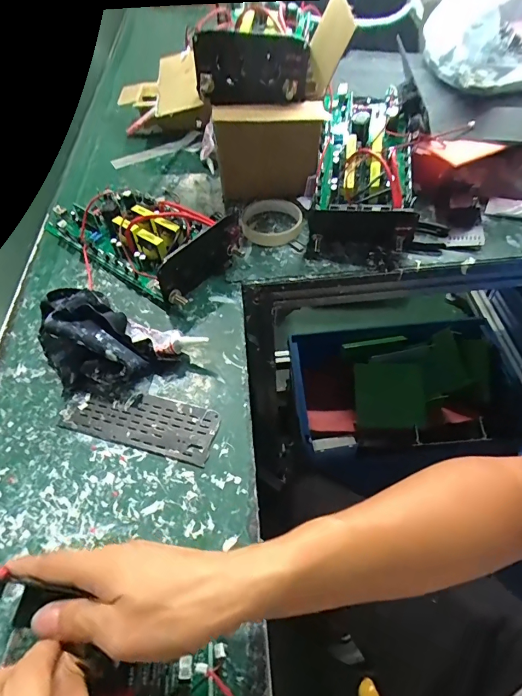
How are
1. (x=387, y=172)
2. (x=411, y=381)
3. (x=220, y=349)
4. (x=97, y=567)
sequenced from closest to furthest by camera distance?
(x=97, y=567), (x=220, y=349), (x=387, y=172), (x=411, y=381)

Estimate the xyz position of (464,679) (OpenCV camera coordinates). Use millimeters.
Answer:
(201, 328, 398)

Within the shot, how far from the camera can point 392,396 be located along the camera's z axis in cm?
100.9

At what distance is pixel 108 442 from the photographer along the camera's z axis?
0.386 meters

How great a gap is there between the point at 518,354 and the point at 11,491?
1183mm

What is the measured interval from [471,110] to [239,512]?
2.125 feet

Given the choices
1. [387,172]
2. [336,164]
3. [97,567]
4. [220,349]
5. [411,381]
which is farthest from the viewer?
[411,381]

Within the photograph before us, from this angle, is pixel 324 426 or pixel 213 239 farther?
pixel 324 426

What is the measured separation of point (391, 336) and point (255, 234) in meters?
0.612

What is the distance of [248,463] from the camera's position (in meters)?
0.376

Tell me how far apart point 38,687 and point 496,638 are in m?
0.436

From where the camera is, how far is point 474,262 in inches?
20.25

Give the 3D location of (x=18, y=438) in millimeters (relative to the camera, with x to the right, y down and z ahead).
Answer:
(-237, 88, 392)

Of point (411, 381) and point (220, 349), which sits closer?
point (220, 349)

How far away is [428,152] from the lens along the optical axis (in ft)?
1.838

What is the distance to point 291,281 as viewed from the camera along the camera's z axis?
20.19 inches

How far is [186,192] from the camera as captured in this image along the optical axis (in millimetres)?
645

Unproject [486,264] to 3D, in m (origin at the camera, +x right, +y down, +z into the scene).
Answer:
(0.291, -0.108, 0.517)

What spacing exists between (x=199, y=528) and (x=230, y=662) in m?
0.095

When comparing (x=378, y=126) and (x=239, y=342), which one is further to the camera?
(x=378, y=126)

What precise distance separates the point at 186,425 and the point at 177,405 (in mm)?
24

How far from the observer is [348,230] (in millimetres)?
523

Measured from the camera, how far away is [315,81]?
534 mm
